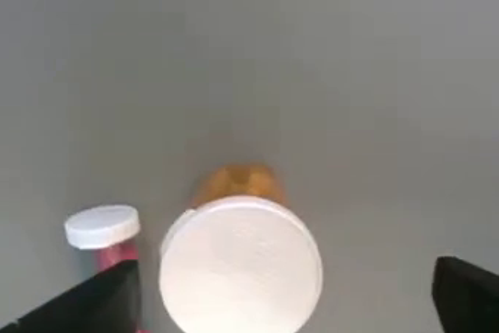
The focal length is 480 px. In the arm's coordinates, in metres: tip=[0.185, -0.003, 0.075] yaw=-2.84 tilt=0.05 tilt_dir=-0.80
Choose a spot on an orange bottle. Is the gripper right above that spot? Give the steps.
Orange bottle: pixel (237, 268)
Going straight down, the gripper lands at: (292, 249)
Gap right in the picture ~ -0.015 m
Gap up in the picture ~ -0.006 m
Picture right, in the arm's axes = (cos(yaw), sin(yaw)) = (cos(-2.84), sin(-2.84)) = (-0.955, -0.297)
Picture up, in the arm's axes = (-sin(yaw), cos(yaw)) = (0.297, -0.955)
Move = gap right * picture right + gap up * picture up = -0.015 * (-0.955, -0.297) + (-0.006) * (0.297, -0.955) = (0.013, 0.010) m
Target = tip + move = (0.185, -0.003) + (0.013, 0.010) = (0.198, 0.007) m
Length of the move = sqrt(0.013**2 + 0.010**2) = 0.016 m
Lined up (within 0.02 m)? 0.016 < 0.02, so yes
